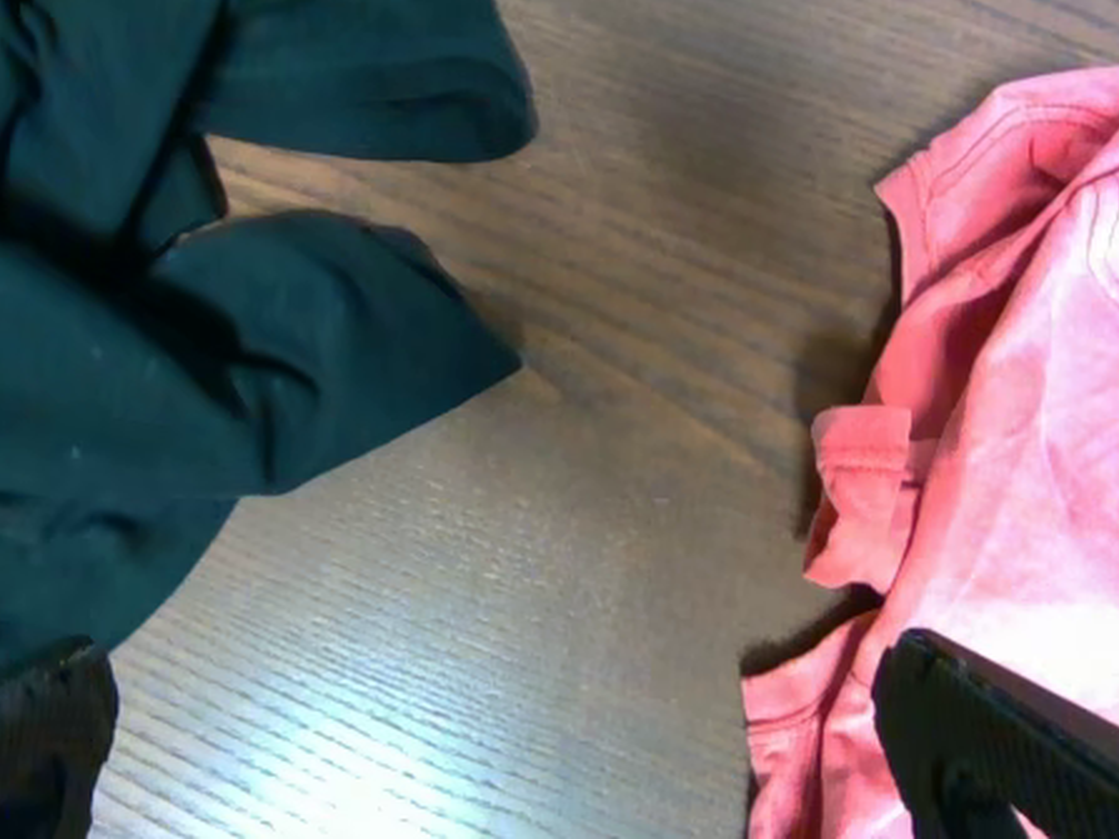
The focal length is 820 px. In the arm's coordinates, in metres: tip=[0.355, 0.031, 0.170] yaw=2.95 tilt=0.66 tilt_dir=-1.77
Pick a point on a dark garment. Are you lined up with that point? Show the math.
Dark garment: at (8, 384)
Going straight down, the gripper lands at: (490, 596)
Gap right in the picture ≈ -0.145 m
Gap up in the picture ≈ 0.063 m
Picture right, in the arm's axes = (cos(yaw), sin(yaw)) = (cos(2.95), sin(2.95)) = (-0.982, 0.190)
Picture up, in the arm's axes = (-sin(yaw), cos(yaw)) = (-0.190, -0.982)
Move = gap right × picture right + gap up × picture up = -0.145 × (-0.982, 0.190) + 0.063 × (-0.190, -0.982) = (0.130, -0.089) m
Target = tip + move = (0.355, 0.031) + (0.130, -0.089) = (0.485, -0.058) m
Length of the move = √(0.130² + (-0.089)²) = 0.158 m
Lined up (within 0.02 m)? 0.158 ≥ 0.02, so no
